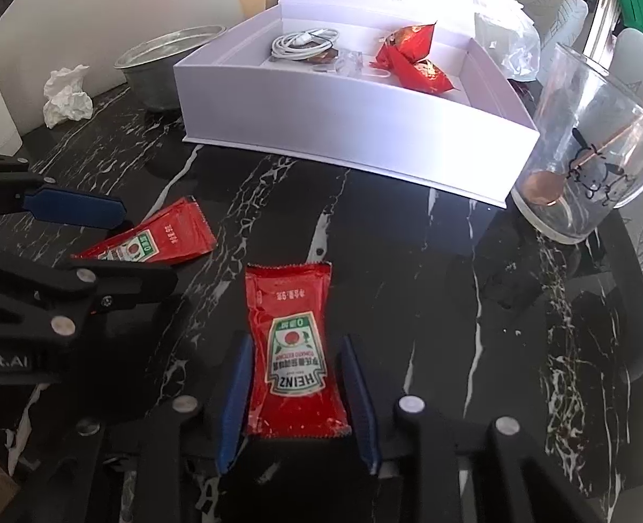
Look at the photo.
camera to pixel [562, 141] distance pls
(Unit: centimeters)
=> 14 cm.
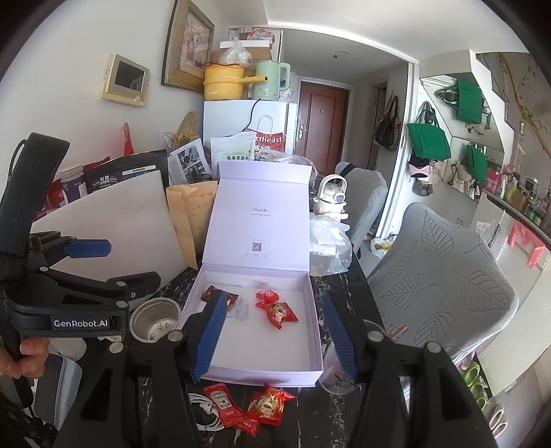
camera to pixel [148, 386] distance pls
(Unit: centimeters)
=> 23 cm.
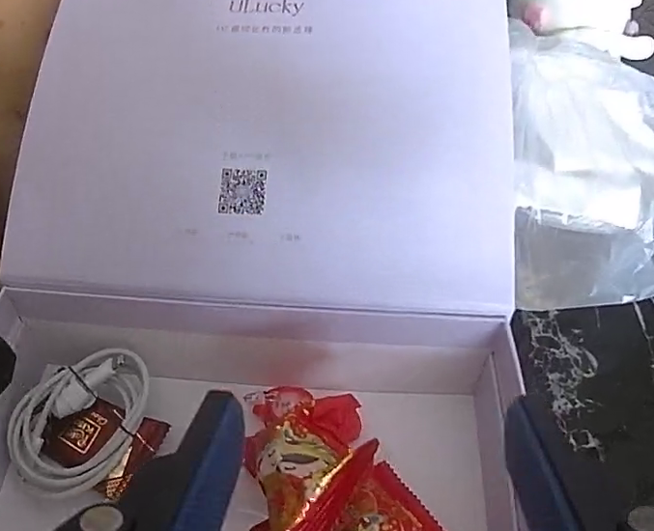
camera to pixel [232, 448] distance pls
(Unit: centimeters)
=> 11 cm.
